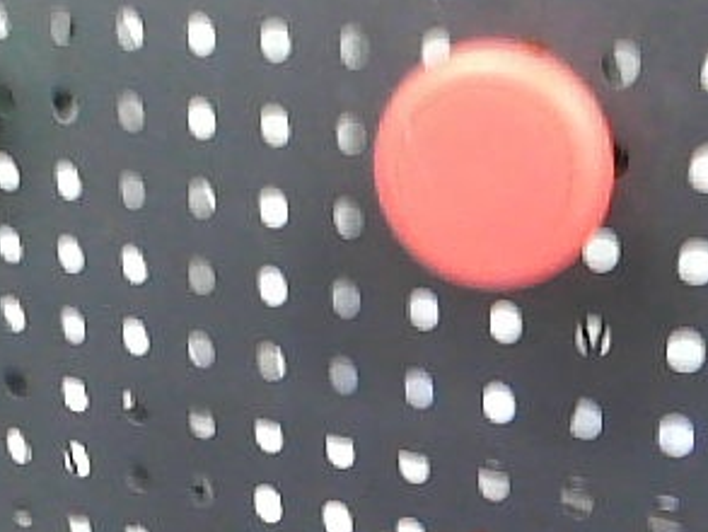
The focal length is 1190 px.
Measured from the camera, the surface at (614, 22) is 205 mm away.
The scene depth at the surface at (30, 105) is 254 mm.
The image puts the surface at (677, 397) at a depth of 213 mm.
